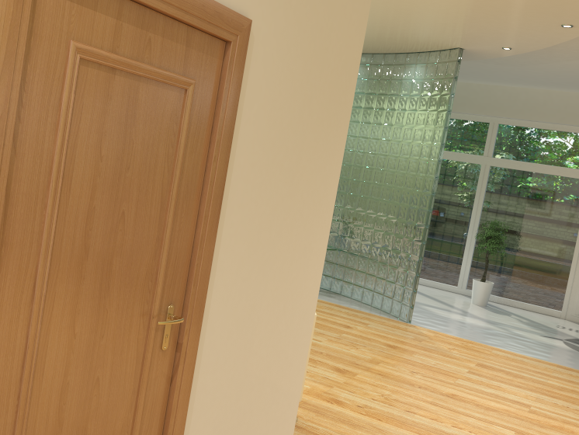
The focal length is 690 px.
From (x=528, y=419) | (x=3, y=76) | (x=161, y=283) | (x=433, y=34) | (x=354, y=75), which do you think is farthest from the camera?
(x=433, y=34)

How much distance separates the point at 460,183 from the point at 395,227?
132 inches

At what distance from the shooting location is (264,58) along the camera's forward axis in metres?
2.49

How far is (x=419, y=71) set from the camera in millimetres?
8900

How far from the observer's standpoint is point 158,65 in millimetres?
1990

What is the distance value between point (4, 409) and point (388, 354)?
5.44 m

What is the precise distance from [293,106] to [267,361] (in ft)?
3.60

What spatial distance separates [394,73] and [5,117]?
8169 millimetres

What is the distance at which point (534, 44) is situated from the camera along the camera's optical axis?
7.51m

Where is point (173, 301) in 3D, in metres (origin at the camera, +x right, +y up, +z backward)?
(-0.39, -0.28, -2.28)

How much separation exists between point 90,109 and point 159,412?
3.62ft

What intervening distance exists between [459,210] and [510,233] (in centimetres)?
89

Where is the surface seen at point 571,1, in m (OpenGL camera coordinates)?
(2.29, 1.76, -5.76)

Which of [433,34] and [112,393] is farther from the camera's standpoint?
[433,34]

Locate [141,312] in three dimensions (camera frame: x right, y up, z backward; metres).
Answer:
(-0.46, -0.30, -2.14)

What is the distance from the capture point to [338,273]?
382 inches

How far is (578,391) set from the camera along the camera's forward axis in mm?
6719

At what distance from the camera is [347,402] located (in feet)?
16.8

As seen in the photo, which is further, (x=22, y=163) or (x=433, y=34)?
(x=433, y=34)

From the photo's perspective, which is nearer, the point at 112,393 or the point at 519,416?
the point at 112,393

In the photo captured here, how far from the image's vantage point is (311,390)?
5.27m

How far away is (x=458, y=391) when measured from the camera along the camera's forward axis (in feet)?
19.6

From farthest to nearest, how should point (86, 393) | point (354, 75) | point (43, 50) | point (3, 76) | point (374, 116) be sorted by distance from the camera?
1. point (374, 116)
2. point (354, 75)
3. point (86, 393)
4. point (43, 50)
5. point (3, 76)
